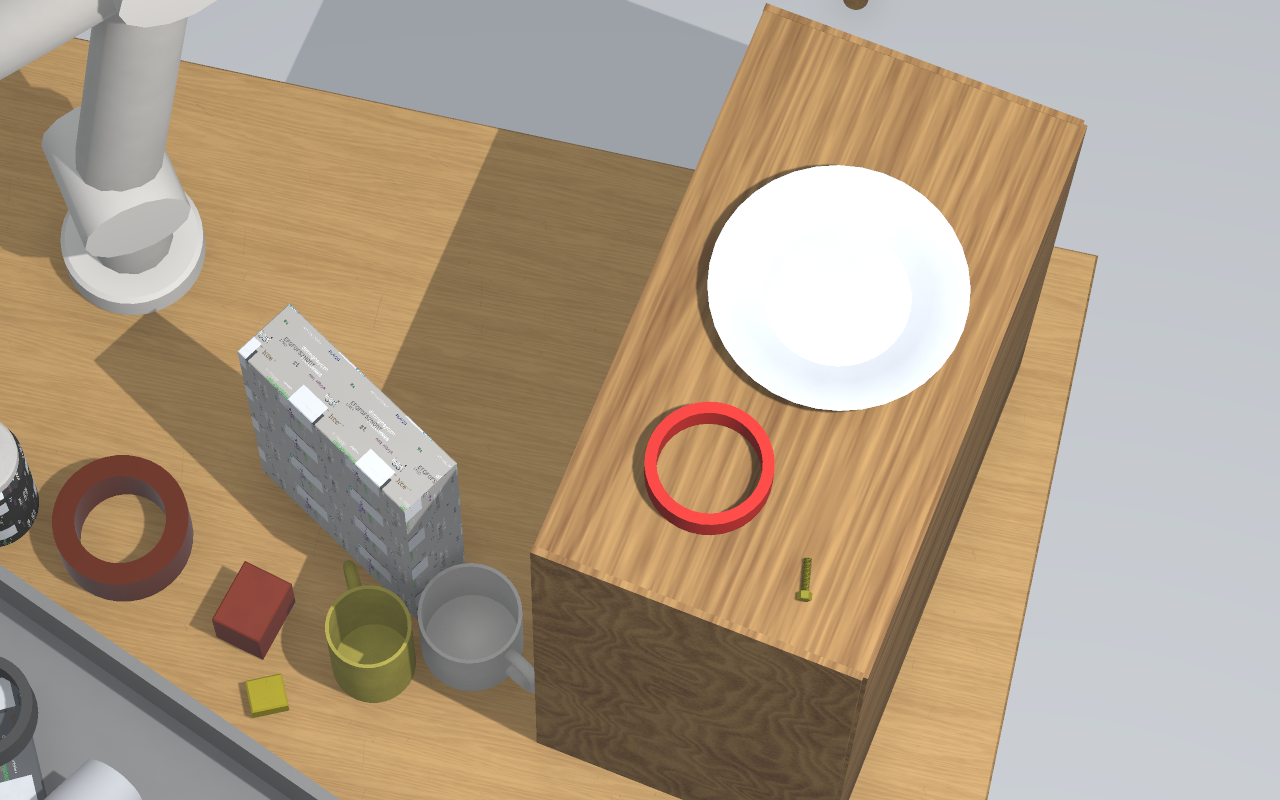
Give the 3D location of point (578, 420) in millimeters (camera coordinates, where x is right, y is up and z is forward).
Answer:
(-52, -17, 3656)

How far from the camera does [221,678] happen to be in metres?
3.58

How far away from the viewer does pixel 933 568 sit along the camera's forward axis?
3.47 m

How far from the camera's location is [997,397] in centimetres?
344.3

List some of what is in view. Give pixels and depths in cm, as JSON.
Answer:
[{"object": "mug", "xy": [370, 641], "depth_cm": 358.4}, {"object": "block", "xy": [267, 695], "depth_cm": 355.2}]

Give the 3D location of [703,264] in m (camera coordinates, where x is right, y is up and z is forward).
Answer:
(0.046, 0.099, 3.149)

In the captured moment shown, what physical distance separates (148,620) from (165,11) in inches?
24.45

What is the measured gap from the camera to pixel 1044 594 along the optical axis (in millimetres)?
4478

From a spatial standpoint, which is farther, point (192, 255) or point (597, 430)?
point (192, 255)

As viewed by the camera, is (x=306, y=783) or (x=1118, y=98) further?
(x=1118, y=98)

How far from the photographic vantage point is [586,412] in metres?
3.66

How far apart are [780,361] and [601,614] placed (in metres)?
0.23

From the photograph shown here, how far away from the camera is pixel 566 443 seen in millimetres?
3649

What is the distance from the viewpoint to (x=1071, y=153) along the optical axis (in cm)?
318.3

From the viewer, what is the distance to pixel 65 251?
3665mm

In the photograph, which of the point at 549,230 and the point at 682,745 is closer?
the point at 682,745

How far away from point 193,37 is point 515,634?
1.37m

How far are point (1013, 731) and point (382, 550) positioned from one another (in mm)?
1128
